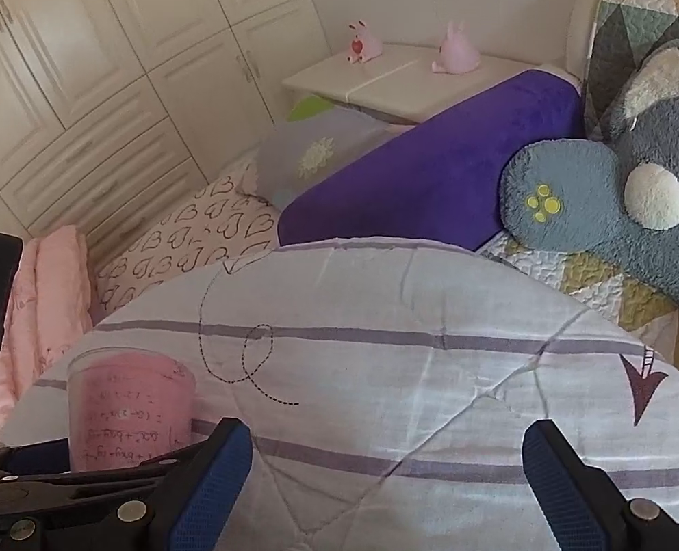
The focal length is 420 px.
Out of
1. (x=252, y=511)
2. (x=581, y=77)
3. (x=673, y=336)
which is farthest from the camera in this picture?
(x=581, y=77)

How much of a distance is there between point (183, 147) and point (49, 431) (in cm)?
168.6

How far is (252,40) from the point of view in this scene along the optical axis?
162.6 centimetres

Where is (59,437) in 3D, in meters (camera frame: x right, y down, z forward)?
(-0.201, 0.105, 0.233)

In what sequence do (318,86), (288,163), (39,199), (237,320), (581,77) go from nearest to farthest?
1. (237,320)
2. (581,77)
3. (288,163)
4. (318,86)
5. (39,199)

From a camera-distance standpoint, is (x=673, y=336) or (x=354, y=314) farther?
(x=673, y=336)

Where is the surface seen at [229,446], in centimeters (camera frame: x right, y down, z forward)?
(-3.0, 4.4, 10.3)

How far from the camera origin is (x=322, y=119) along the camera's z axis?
1.092m

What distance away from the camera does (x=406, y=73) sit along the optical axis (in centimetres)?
113.4

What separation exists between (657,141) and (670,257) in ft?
0.537

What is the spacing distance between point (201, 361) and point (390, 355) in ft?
0.370

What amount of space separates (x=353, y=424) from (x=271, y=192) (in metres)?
1.028

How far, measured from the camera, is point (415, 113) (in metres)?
0.935

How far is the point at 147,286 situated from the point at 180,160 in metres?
0.796

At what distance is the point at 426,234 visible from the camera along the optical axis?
1.952ft

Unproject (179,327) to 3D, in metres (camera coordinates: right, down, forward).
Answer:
(-0.105, 0.032, 0.262)

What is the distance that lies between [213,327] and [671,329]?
1.895 feet

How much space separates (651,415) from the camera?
0.127m

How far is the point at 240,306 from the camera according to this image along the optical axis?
0.831 feet

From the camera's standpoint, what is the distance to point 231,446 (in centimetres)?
10.4

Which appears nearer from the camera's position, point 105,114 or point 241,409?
point 241,409

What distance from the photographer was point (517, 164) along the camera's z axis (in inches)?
22.64

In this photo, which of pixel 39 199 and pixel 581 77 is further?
pixel 39 199
